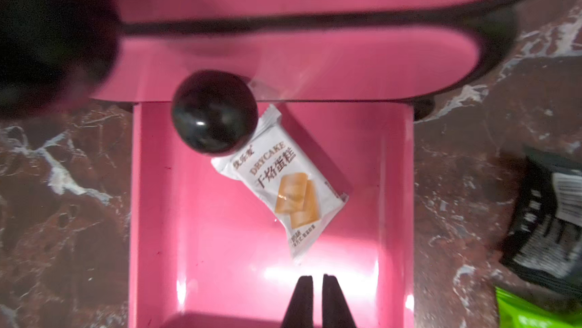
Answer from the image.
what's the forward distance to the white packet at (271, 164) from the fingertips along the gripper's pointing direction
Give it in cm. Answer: Around 6.3 cm to go.
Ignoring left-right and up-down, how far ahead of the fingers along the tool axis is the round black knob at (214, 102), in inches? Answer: I'd say 0.5 in.
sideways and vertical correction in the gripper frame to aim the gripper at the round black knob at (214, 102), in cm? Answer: Move 3.4 cm to the left and 6.9 cm up.
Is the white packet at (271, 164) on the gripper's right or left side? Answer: Left, no doubt.
